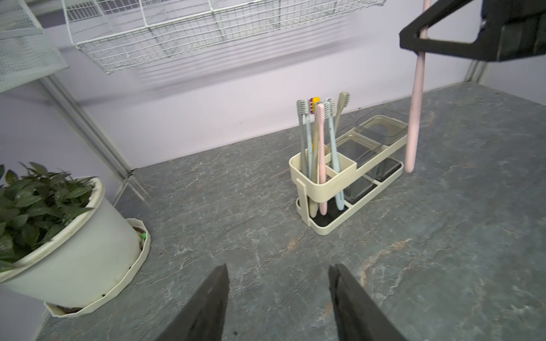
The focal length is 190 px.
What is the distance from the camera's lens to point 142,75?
497 mm

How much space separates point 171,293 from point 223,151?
35.9 cm

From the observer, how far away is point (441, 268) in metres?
0.265

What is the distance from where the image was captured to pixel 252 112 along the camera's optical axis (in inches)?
23.59

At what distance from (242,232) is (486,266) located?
364mm

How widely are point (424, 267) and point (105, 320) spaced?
0.483 metres

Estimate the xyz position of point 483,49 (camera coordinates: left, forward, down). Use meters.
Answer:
(-0.144, 0.133, -0.077)

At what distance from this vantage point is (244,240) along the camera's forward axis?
350 millimetres

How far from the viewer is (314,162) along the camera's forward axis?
29.6cm

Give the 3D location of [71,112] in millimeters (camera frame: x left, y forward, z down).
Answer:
(524, 491, -134)

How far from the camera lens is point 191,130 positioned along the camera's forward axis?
23.48 inches

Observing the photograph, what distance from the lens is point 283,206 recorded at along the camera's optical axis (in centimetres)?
39.0

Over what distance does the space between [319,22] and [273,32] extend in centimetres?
12.2

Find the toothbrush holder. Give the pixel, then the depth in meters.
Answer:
(325, 184), 0.266 meters

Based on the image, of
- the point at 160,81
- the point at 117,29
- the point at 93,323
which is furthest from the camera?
the point at 160,81

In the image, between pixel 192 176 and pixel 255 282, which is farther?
pixel 192 176

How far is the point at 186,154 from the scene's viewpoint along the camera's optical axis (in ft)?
2.089

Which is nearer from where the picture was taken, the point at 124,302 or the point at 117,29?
the point at 124,302
